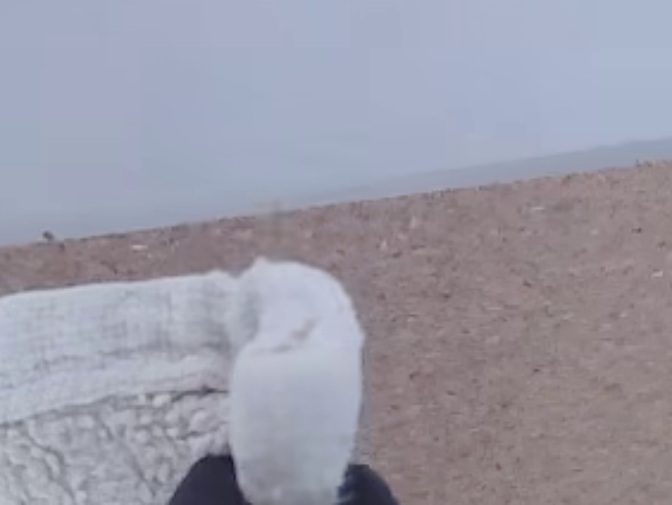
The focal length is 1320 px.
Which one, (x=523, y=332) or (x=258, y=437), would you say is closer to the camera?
(x=258, y=437)

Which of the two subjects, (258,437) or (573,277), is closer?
(258,437)

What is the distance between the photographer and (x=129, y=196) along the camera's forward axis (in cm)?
22.4

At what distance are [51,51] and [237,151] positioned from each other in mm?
39

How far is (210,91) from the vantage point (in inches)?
8.89

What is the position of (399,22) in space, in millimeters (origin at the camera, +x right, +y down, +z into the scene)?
(11, -40, 225)

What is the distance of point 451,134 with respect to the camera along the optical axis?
0.223 m

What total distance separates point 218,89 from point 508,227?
0.055 m

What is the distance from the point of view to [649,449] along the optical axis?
21.4cm

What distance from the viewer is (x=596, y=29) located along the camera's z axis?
0.223 m

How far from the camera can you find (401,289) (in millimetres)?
219

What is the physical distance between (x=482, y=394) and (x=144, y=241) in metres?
0.062

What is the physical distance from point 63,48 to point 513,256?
87 millimetres

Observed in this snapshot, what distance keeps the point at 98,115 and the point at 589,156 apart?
8.5cm

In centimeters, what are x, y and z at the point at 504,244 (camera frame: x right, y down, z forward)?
(2.8, -0.1, 21.9)

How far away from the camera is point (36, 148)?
0.226 m

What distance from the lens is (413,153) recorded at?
0.223 metres

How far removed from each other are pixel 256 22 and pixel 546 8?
0.167 ft

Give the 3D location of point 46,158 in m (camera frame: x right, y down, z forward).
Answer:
(-0.051, -0.016, 0.226)

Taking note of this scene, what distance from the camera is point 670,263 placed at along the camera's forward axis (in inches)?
8.53
